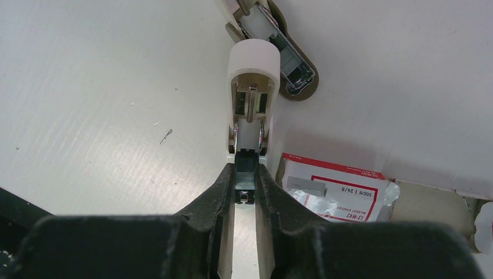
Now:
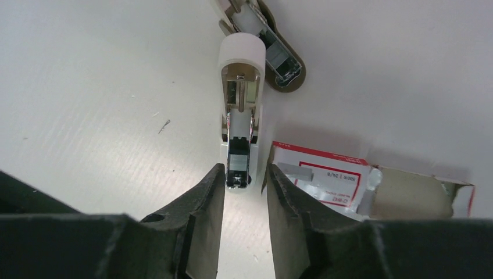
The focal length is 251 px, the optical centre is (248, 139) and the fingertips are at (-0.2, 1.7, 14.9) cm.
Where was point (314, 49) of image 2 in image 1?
[327, 54]
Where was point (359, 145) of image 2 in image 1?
[374, 156]
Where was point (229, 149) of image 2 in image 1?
[236, 162]
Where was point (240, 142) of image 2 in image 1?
[248, 154]
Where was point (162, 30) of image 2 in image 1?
[164, 34]
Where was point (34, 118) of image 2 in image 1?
[27, 127]
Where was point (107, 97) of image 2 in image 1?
[105, 105]
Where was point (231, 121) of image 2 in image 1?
[238, 132]
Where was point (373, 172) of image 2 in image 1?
[390, 187]
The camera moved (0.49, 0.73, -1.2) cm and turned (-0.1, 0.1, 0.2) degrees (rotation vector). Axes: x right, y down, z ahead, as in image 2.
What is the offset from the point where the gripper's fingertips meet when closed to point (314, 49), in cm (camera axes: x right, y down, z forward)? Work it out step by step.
Same point in image 1: (327, 54)
Lens distortion: small
Without the rotation = (327, 54) rotated by (0.1, -0.1, -0.2) degrees = (326, 53)
Disparity in x = 326 - 314 = 12 px
Pixels from centre = 326 - 248 = 78 px
Depth = (focal length * move right - pixels from centre * move ahead) / disparity = (251 * 0.49 - 78 * (-1.2)) / 12 = (122.99 - (-93.6)) / 12 = 216.59 / 12 = 18.0 cm
Right of the camera = (x - centre x) * depth / focal length = (314 - 248) * 18.0 / 251 = 4.7 cm
Down from the camera = (y - centre y) * depth / focal length = (49 - 139) * 18.0 / 251 = -6.5 cm
From the fingertips = (right, down, depth) - fingertips = (4.7, -6.5, 18.0) - (-0.2, 1.7, 14.9) = (4.9, -8.2, 3.1) cm
Between the fingers? no
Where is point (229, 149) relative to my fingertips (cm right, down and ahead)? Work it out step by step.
Same point in image 1: (236, 162)
Lens distortion: small
Without the rotation = (236, 162) rotated by (0.1, -0.1, -0.2) degrees = (236, 162)
Disparity in y = 162 - 149 = 13 px
Pixels from centre = 162 - 139 = 23 px
Depth = (focal length * move down - pixels from centre * move ahead) / disparity = (251 * 0.73 - 23 * (-1.2)) / 13 = (183.23 - (-27.6)) / 13 = 210.83 / 13 = 16.2 cm
Right of the camera = (x - centre x) * depth / focal length = (229 - 248) * 16.2 / 251 = -1.2 cm
Down from the camera = (y - centre y) * depth / focal length = (149 - 139) * 16.2 / 251 = 0.6 cm
From the fingertips = (right, down, depth) - fingertips = (-1.2, 0.6, 16.2) - (-0.2, 1.7, 14.9) = (-1.0, -1.1, 1.3) cm
Between the fingers? no
